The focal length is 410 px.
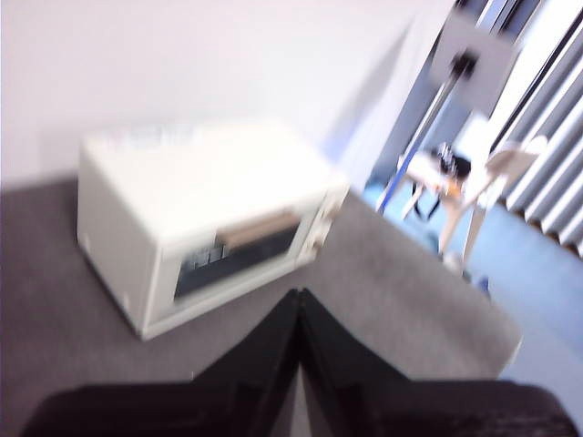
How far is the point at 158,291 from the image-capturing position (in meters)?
0.51

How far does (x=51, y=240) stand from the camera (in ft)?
2.16

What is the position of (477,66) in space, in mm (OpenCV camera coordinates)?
(499, -426, 1156)

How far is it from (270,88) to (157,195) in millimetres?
592

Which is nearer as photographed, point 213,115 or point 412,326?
point 412,326

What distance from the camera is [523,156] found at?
1721 millimetres

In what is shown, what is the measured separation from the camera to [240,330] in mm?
647

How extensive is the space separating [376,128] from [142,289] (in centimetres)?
127.3

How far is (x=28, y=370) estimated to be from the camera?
1.646ft

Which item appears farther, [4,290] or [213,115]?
[213,115]

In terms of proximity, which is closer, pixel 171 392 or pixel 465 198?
pixel 171 392

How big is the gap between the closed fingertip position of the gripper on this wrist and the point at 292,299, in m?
0.007

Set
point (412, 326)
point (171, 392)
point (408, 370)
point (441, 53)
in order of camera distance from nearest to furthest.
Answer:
point (171, 392)
point (408, 370)
point (412, 326)
point (441, 53)

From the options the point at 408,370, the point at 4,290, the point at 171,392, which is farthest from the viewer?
the point at 408,370

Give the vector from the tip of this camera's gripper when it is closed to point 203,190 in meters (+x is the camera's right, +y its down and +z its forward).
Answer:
(-0.126, -0.067, 0.421)

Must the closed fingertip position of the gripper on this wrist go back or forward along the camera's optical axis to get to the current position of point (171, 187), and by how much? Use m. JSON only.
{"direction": "forward", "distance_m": 0.407}

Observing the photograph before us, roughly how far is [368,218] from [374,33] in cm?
55.7

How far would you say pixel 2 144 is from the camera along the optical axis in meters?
0.66

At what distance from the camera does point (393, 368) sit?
0.08 meters

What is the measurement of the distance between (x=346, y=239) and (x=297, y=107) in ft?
1.44

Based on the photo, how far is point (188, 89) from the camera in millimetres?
839

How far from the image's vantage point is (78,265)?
64.0 centimetres

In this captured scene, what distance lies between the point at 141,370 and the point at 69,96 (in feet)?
1.49

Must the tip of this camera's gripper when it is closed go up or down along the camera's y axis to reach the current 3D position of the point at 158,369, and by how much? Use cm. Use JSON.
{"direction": "down", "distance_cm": 17.2}

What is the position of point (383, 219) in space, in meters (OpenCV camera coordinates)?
(0.211, 0.002, 1.028)

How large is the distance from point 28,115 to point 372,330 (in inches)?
26.35

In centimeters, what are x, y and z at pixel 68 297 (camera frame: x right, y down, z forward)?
(-32.7, 11.2, 59.4)
